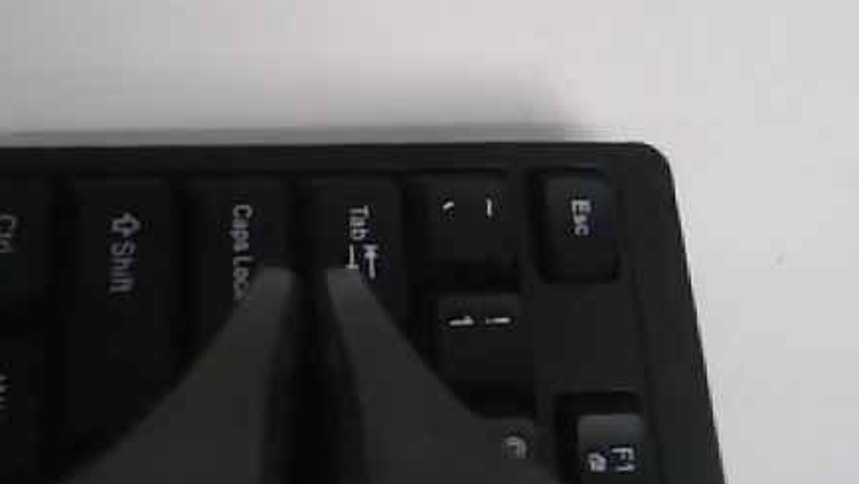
Is the gripper pointing at the key at (123,354) tightly enough, meaning within 0.015 m? Write 1 for yes and 0 for no.
0
How far forward must the end effector still travel before its fingertips come level with the key at (123,354)?
0.026 m
can u tell if the keyboard at (26,295) is left or right of gripper
Left
